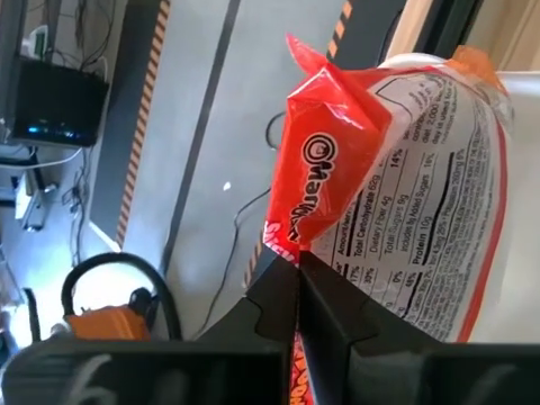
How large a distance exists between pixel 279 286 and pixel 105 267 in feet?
7.35

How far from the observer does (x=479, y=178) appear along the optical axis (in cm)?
12.1

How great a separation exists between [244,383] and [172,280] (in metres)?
1.93

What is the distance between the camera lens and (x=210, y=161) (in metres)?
1.68

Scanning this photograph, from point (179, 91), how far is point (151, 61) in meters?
0.35

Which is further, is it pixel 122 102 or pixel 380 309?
pixel 122 102

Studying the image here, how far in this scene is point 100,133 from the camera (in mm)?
2419

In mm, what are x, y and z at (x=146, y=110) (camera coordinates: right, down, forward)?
(-698, -518, 2053)

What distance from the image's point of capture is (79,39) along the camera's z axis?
2.63 meters

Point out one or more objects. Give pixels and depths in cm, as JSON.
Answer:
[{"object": "red-orange noodle packet", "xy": [397, 169], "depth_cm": 11.0}]

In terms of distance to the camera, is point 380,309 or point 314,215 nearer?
point 380,309

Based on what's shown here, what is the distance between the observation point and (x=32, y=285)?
330.3 cm

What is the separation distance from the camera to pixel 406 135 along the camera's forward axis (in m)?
0.11

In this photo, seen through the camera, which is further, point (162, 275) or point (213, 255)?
point (162, 275)

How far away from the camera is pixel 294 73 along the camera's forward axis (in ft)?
4.53

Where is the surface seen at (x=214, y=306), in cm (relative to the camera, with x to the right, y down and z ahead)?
(-25.5, 47.4, 165.2)

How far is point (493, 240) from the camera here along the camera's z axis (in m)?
0.13

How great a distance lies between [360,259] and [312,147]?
43mm
